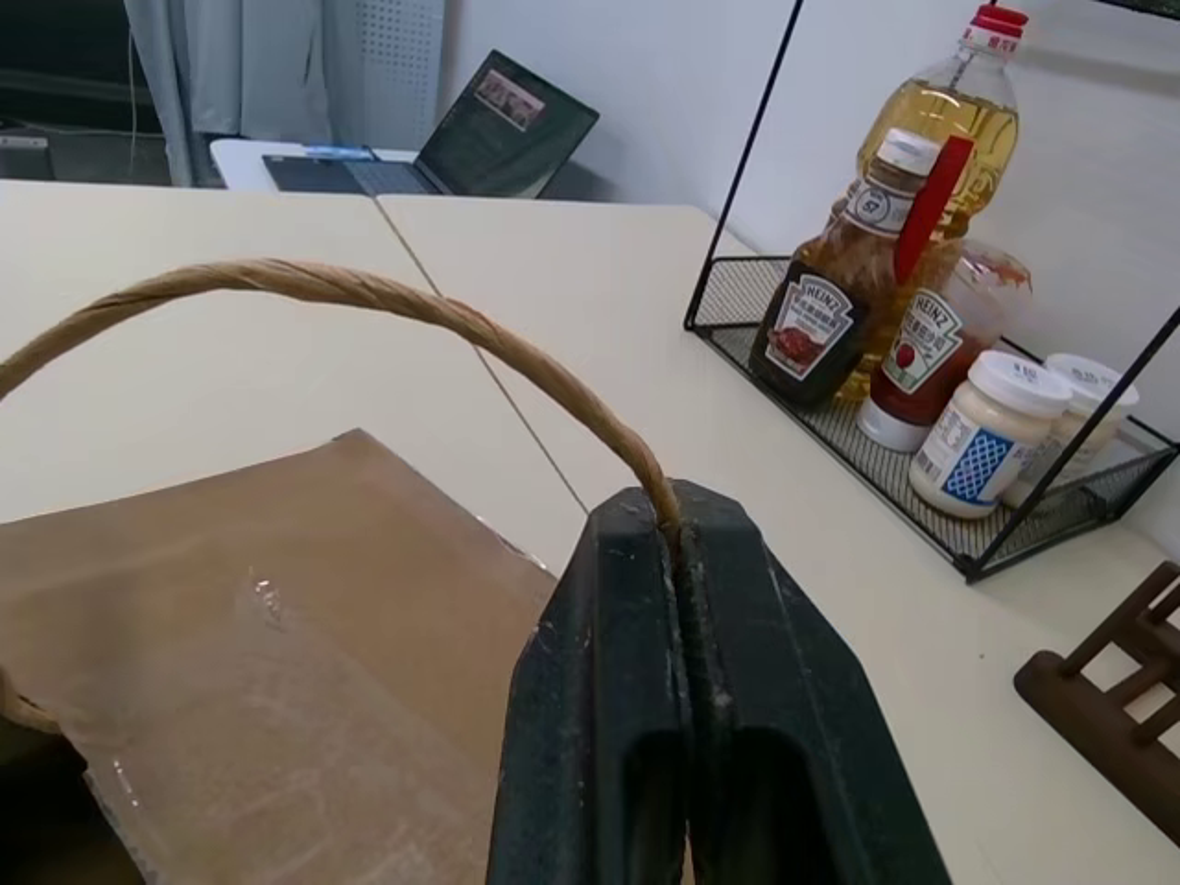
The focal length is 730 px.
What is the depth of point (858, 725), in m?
0.060
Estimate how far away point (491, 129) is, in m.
1.089
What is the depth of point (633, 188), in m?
0.967
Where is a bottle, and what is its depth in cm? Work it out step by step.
Location: (808, 342)
Edges: (781, 394), (917, 136)
Size in pixels = sqrt((917 - 781)^2 + (394 - 136)^2) = 292 px
Actual size ≈ 18.6 cm
Depth = focal length * actual size / size in pixels = 730 * 18.6 / 292 = 46.5 cm
